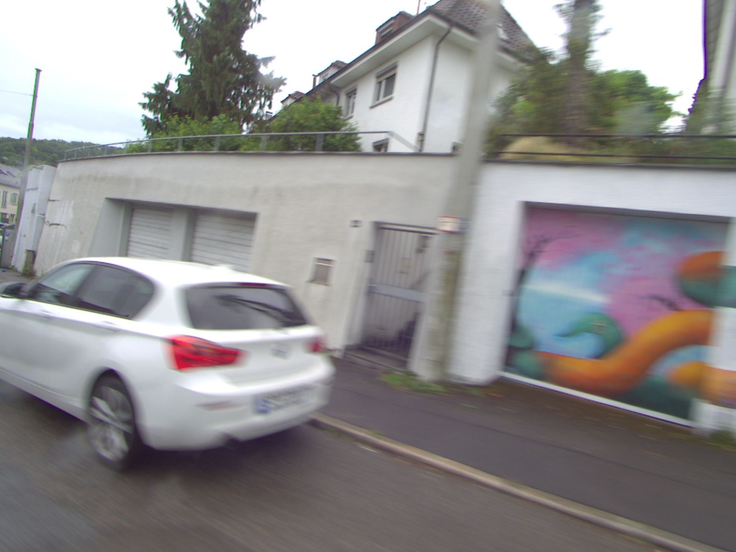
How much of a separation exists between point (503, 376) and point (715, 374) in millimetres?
2434

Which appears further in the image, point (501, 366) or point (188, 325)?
point (501, 366)

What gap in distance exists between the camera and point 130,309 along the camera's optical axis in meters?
3.74

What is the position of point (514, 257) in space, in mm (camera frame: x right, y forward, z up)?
(2016, 6229, 235)

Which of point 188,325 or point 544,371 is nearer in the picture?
point 188,325

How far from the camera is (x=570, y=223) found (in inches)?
242

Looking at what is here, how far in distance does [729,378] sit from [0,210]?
7799 cm

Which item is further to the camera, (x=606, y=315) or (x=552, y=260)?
(x=552, y=260)

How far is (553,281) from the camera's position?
6.25 m

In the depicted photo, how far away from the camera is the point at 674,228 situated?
5.57m

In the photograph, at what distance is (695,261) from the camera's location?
17.9 ft

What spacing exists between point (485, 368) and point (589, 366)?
1.33 meters

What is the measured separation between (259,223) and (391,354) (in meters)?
3.56

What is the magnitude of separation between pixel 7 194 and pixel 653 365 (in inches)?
3082

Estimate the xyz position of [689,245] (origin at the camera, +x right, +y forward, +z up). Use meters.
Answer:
(3.88, 5.49, 0.35)

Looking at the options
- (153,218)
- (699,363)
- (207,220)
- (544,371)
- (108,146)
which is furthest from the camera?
(108,146)

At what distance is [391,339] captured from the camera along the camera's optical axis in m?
8.28

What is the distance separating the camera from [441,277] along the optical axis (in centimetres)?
628

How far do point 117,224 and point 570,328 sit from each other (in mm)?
12145

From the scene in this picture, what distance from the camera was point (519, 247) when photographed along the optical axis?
6303mm

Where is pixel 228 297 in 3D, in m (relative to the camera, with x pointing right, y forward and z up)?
(-1.07, 3.47, -0.16)

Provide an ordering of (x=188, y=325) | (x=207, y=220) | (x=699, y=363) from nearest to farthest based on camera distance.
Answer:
(x=188, y=325) → (x=699, y=363) → (x=207, y=220)

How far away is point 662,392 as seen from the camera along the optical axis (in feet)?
18.0
